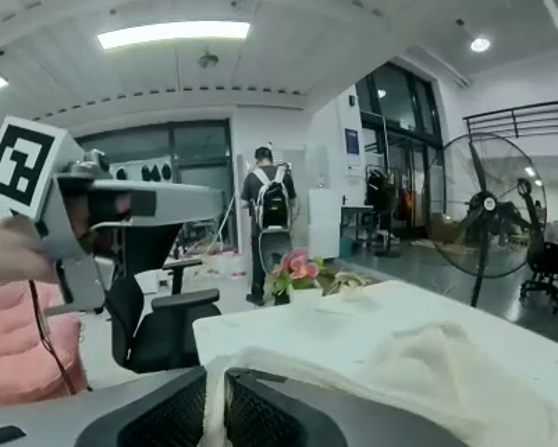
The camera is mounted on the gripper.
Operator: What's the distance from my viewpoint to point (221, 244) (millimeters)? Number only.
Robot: 3094
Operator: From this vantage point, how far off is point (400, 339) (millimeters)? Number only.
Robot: 373
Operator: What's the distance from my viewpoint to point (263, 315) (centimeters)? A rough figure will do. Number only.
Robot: 47
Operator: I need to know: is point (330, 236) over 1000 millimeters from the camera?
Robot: yep
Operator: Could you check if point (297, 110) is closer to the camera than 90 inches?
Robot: nope
